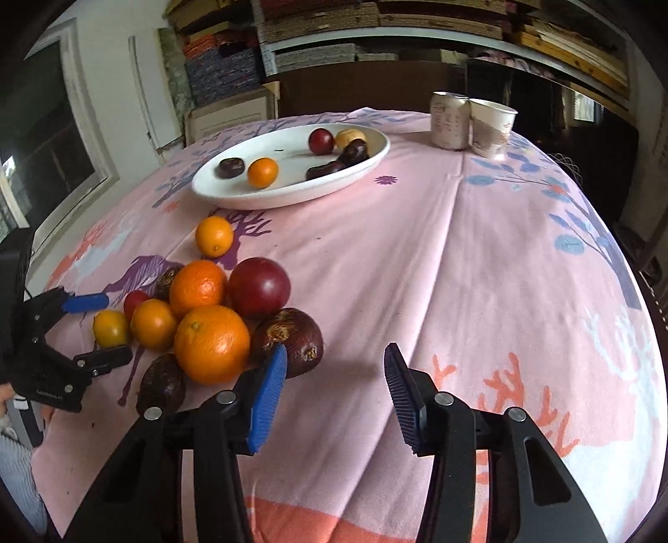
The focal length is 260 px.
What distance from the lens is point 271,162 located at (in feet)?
0.864

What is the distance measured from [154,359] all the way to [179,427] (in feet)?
0.410

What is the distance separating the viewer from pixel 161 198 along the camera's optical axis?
1.137ft

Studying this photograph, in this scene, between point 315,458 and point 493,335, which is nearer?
point 315,458

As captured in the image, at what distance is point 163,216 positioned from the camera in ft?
0.975

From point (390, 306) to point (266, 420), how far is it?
104 mm

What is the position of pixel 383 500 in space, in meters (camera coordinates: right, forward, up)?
(0.022, 0.085, -0.098)

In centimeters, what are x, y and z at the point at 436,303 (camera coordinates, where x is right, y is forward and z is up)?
(6.4, 15.4, -1.1)

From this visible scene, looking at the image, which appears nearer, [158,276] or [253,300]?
[253,300]

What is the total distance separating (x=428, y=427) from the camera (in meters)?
0.063

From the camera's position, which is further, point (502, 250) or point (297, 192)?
point (297, 192)

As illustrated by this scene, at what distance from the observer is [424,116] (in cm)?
45.0

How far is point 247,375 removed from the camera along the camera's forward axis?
92 mm

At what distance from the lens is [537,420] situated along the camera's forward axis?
9.3cm

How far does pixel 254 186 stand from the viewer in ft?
0.933

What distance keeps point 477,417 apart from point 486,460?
5.8cm

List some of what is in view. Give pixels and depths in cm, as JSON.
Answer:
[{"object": "dark fruit", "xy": [292, 336], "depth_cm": 13.2}]

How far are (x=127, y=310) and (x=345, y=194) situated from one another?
236 millimetres
